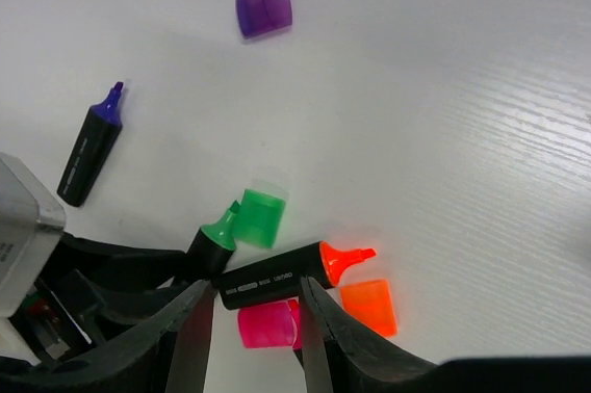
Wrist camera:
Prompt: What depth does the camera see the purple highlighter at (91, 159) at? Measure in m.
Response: It's roughly 0.297 m from the lens.

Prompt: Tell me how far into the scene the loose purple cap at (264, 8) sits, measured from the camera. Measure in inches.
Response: The loose purple cap at (264, 8) sits about 9.3 in away.

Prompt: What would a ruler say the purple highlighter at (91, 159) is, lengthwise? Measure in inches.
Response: Around 3.9 in long.

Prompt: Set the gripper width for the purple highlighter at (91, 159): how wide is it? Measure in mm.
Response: About 24 mm, judging by the image.

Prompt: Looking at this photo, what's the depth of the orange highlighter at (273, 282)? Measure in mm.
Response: Estimated at 241 mm.

